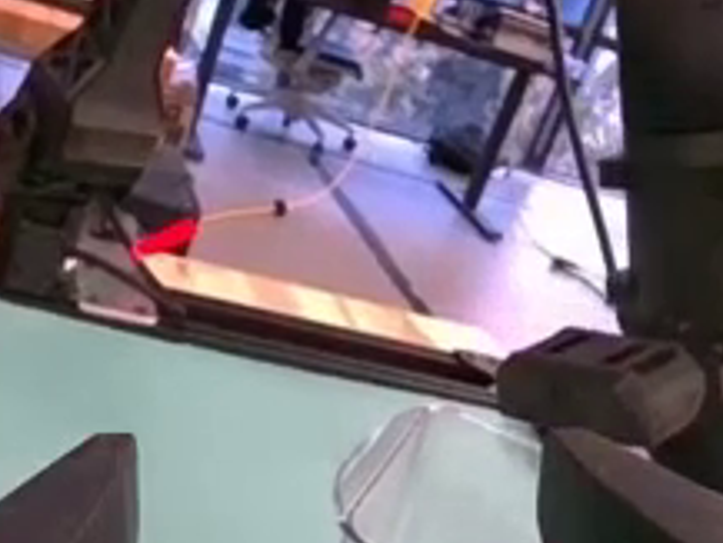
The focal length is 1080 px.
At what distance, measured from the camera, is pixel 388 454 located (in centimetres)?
43.5

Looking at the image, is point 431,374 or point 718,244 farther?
point 431,374

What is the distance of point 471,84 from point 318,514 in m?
4.28

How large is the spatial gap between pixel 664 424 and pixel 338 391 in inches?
15.57

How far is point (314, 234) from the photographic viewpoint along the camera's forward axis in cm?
362.7

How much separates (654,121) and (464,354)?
46.6 centimetres

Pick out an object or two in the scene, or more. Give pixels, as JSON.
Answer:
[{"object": "box", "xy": [444, 531]}]

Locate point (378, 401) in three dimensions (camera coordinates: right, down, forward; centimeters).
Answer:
(0.9, 8.4, 70.5)

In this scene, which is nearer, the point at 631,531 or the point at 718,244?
the point at 631,531

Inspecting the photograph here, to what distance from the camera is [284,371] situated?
69.9 centimetres

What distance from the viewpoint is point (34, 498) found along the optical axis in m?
0.09

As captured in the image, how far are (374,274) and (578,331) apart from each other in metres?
3.11

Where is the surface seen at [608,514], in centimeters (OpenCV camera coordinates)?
(2.0, 2.0, 9.3)

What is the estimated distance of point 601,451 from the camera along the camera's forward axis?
0.10 m

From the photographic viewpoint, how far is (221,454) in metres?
0.57

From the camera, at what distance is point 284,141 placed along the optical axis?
462.1 centimetres

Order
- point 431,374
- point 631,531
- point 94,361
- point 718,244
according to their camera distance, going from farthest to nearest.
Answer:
1. point 431,374
2. point 94,361
3. point 718,244
4. point 631,531

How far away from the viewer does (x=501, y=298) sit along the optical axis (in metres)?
3.68
